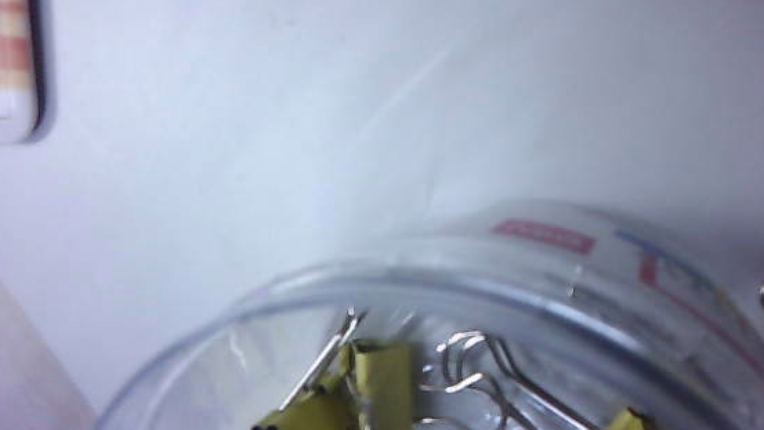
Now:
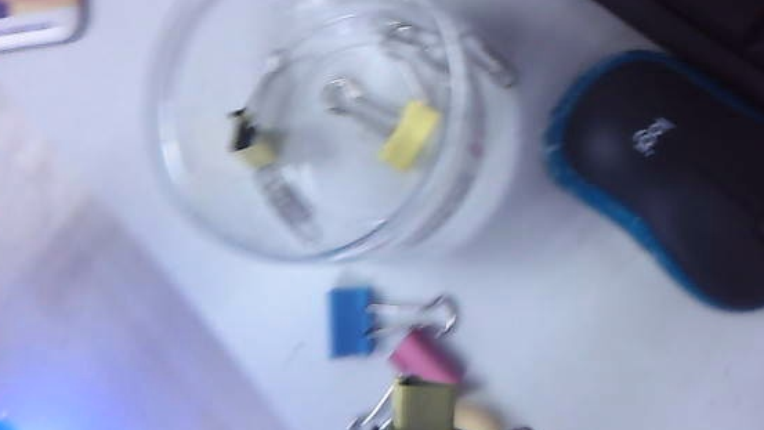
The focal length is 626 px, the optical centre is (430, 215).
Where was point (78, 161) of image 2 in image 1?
[53, 335]
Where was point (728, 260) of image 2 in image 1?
out of view
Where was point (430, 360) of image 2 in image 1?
out of view
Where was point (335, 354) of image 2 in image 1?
out of view
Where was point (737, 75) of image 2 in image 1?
out of view
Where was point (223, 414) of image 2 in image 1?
out of view
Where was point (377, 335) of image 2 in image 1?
out of view
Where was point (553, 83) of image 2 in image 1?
out of view
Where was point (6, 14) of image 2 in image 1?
out of view
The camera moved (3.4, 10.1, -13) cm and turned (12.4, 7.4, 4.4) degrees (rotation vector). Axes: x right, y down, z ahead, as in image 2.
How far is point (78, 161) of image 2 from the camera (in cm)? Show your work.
Match in image 1: (53, 335)
Lens distortion: small
Corrected for the turn = (53, 335) rotated by (-12.4, -7.4, -4.4) degrees = (-86, 543)
Parallax in y = 543 - 161 = 382 px
Pixels from centre = 543 - 215 = 328 px
Depth = (focal length * move down - pixels from centre * move ahead) / parallax = (626 * 10.1 - 328 * (-13)) / 382 = (6322.6 - (-4264)) / 382 = 10586.6 / 382 = 27.7 cm
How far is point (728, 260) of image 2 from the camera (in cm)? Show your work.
Match in image 1: out of view, so can't triangulate
Estimated depth ~ 19.3 cm
